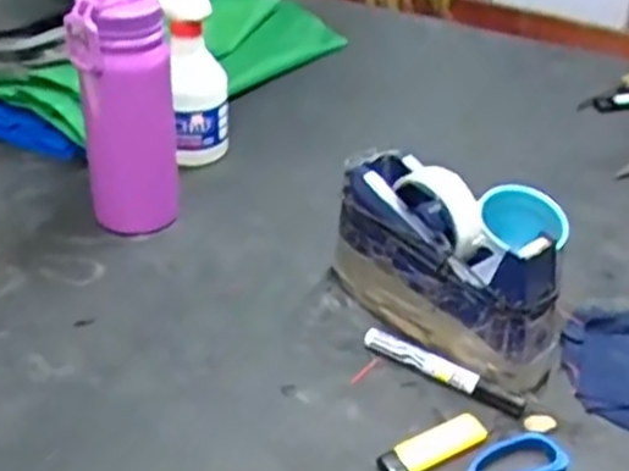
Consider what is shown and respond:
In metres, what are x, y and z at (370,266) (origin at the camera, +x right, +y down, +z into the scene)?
(0.046, 0.025, 0.691)

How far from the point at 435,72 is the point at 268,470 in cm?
73.2

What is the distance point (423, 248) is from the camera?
2.135 feet

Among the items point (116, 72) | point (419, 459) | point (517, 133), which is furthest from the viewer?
point (517, 133)

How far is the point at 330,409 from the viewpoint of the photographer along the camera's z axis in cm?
61.7

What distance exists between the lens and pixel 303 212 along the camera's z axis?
0.79m

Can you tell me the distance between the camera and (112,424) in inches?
23.29

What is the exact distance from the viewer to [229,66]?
3.575ft

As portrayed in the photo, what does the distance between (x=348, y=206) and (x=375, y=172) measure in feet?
0.12

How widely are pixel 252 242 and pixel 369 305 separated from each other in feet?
0.41

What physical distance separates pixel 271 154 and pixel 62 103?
0.22 m

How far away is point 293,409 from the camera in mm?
617

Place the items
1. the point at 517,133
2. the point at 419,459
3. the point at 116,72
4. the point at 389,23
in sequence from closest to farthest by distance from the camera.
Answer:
the point at 419,459, the point at 116,72, the point at 517,133, the point at 389,23

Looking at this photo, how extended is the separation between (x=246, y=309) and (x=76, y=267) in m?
0.16

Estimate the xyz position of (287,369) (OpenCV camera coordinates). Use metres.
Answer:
(-0.020, 0.102, 0.647)

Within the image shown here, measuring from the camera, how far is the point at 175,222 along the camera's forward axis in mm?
796

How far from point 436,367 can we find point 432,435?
70 millimetres

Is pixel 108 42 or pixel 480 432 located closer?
pixel 480 432

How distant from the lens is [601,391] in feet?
2.08

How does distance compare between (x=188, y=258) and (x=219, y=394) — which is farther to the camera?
(x=188, y=258)

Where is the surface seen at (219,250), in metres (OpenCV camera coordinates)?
(-0.085, 0.014, 0.758)

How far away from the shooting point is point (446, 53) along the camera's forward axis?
3.813ft

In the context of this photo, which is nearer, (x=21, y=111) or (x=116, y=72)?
(x=116, y=72)
